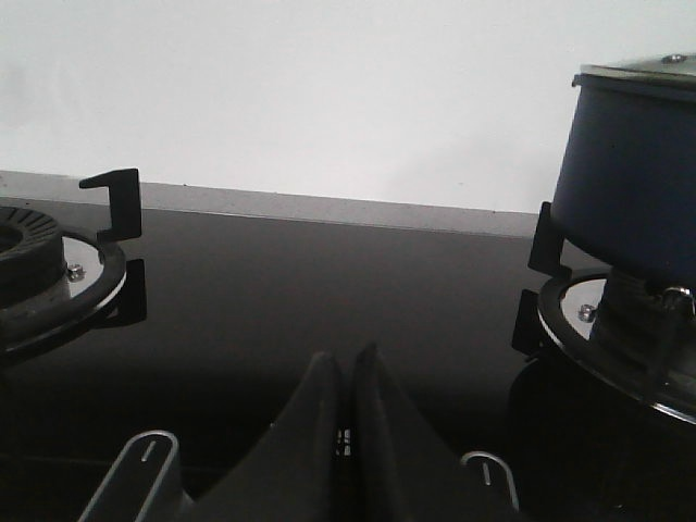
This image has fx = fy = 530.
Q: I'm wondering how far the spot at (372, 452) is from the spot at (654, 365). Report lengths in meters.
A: 0.225
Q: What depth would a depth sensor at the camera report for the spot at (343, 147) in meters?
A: 0.537
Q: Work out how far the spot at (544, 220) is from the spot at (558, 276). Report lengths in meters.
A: 0.041
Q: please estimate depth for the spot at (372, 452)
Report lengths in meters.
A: 0.082
